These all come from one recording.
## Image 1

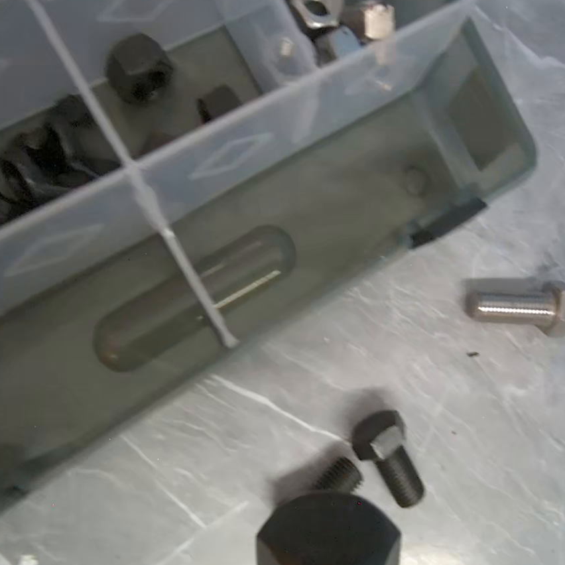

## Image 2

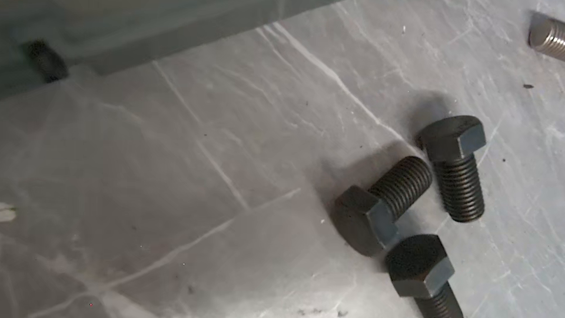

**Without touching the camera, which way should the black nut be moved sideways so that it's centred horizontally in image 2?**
left

